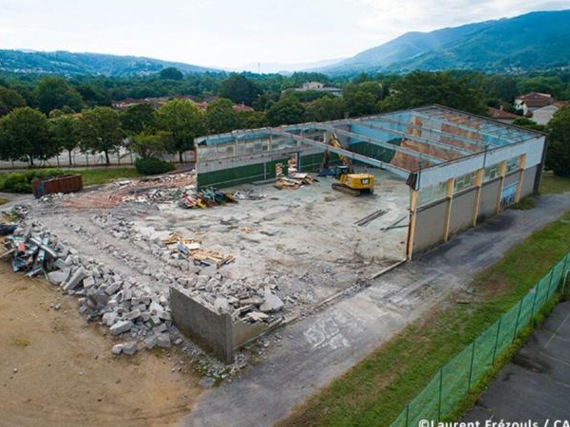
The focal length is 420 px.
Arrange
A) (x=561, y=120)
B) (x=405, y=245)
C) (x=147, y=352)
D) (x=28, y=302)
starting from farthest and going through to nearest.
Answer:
1. (x=561, y=120)
2. (x=405, y=245)
3. (x=28, y=302)
4. (x=147, y=352)

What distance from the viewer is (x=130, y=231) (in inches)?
979

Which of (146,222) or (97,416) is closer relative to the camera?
(97,416)

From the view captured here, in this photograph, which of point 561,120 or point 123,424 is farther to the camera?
point 561,120

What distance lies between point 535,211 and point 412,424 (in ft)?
80.1

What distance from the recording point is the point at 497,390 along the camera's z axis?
12659mm

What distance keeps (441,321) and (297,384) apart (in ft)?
22.3

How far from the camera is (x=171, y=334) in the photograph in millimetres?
15225

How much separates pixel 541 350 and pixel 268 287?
10366 millimetres

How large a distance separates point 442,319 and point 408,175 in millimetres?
7919

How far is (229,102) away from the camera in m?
60.4

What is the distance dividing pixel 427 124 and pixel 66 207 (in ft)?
98.6

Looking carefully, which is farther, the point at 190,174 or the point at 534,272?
the point at 190,174

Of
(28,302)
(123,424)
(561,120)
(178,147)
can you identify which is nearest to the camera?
(123,424)

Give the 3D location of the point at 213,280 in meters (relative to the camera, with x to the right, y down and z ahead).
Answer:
(-3.18, 2.96, 18.31)

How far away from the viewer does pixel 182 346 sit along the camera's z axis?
1464 cm

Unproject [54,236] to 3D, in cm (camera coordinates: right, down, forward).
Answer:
(-1301, 131, 2313)

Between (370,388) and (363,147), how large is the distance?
111 feet

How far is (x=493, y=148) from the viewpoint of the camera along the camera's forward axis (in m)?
26.7

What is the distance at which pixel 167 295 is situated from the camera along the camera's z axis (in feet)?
56.6

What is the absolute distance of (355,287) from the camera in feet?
62.3

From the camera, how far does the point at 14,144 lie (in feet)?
142

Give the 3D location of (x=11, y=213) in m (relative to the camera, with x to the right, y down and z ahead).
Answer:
(-19.22, -0.03, 28.74)
